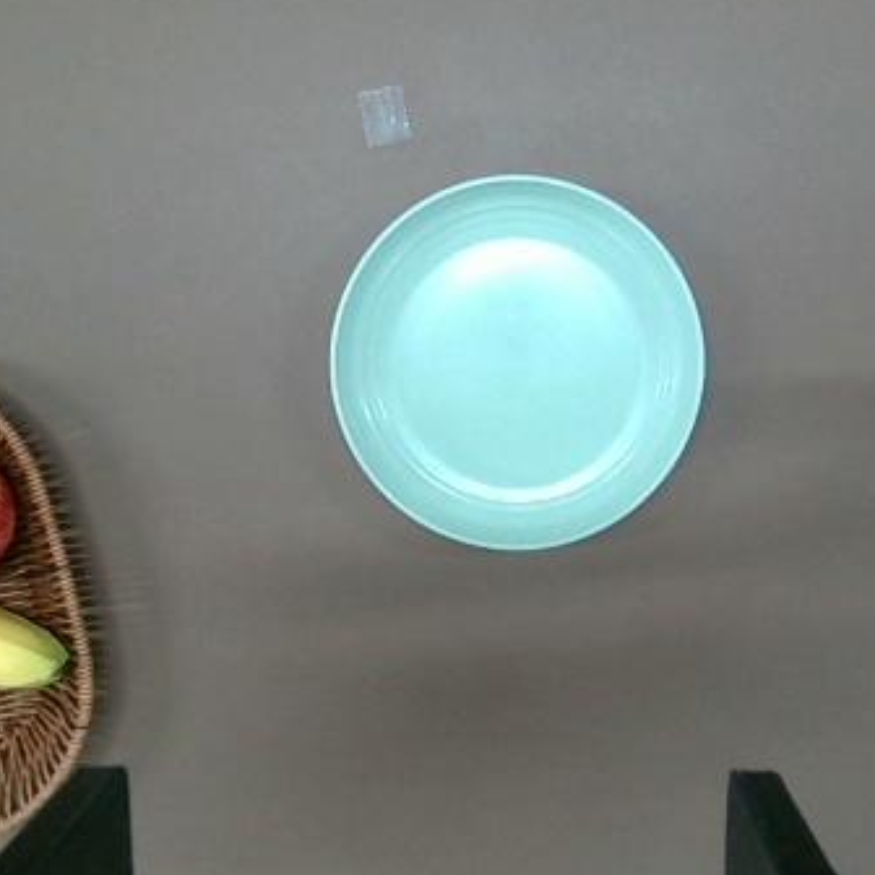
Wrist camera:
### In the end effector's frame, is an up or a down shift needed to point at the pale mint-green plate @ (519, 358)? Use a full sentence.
For pointing at the pale mint-green plate @ (519, 358), the required vertical shift in gripper coordinates is up.

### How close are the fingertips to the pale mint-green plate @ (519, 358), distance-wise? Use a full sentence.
Measured at the fingertips, my distance to the pale mint-green plate is 0.399 meters.

